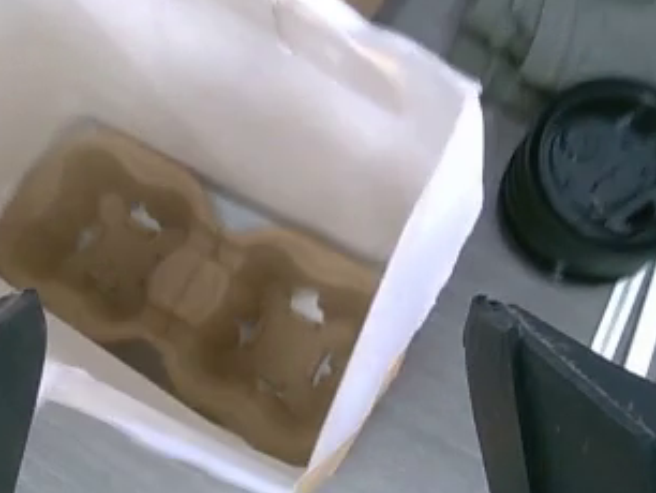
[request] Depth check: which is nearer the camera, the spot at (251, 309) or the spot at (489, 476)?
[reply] spot at (489, 476)
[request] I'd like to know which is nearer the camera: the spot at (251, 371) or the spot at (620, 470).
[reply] spot at (620, 470)
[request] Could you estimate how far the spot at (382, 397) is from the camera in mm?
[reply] 455
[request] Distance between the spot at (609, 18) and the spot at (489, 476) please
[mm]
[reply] 384
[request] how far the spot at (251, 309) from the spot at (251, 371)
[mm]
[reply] 33
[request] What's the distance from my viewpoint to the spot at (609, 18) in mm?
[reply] 471
